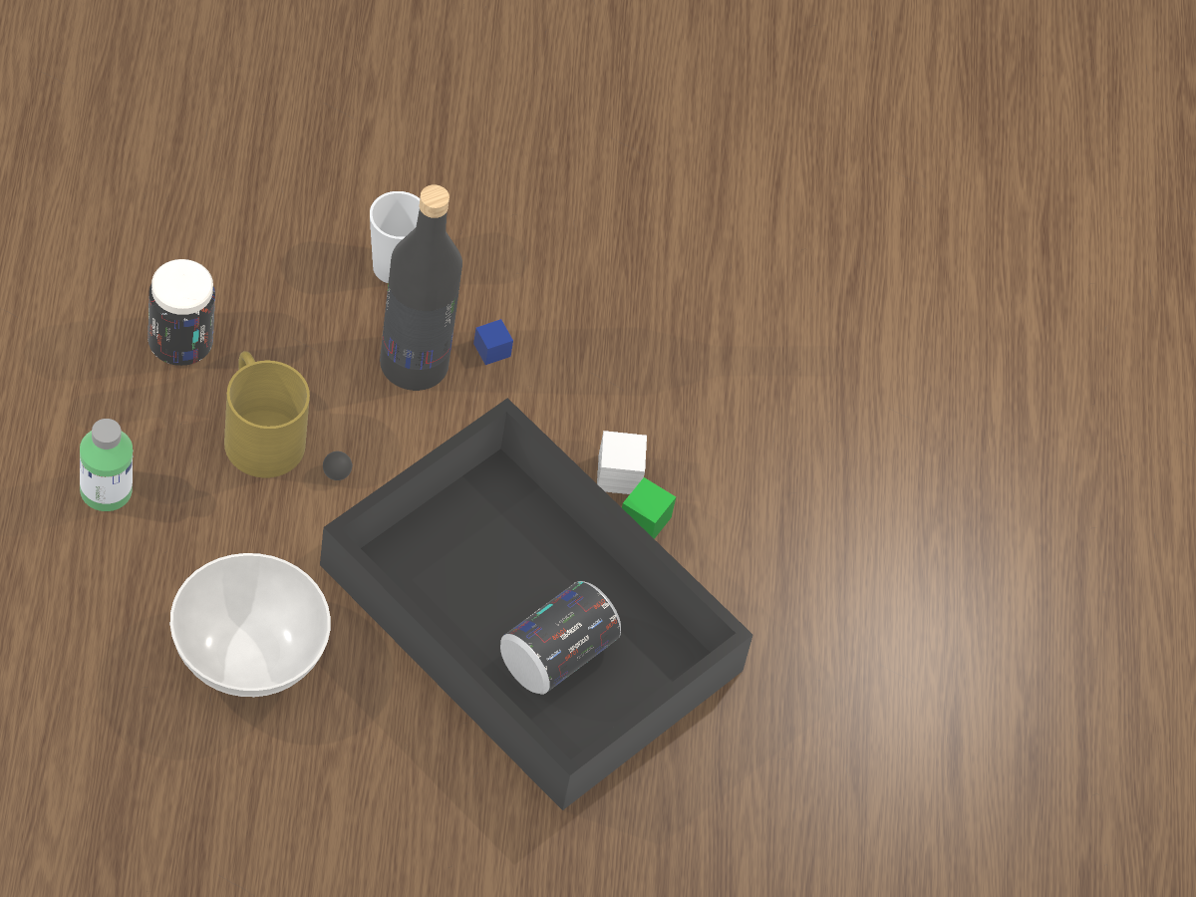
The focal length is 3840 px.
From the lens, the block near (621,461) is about 4.12 meters away.
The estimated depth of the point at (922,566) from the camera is 4.14 meters.
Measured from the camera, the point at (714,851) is 3.92 meters away.
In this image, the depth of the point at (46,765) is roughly 3.89 meters.
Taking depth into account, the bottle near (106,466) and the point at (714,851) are 0.75 meters apart.
